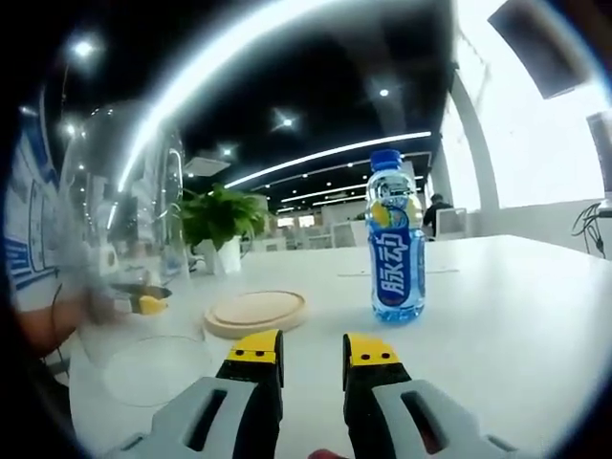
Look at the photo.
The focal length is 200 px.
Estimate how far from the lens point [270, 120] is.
Point [270, 120] is at a depth of 2.76 m.
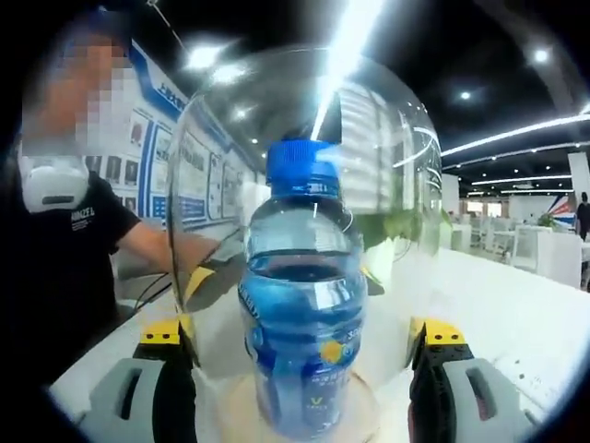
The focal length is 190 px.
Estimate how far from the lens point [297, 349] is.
Point [297, 349] is at a depth of 0.07 m.
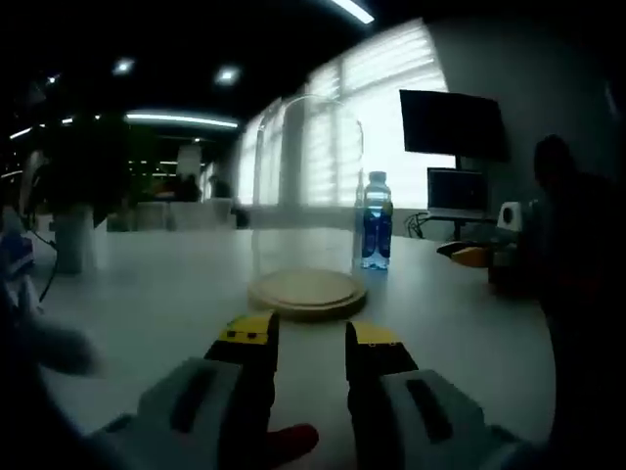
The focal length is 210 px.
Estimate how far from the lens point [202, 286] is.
Point [202, 286] is at a depth of 0.32 m.
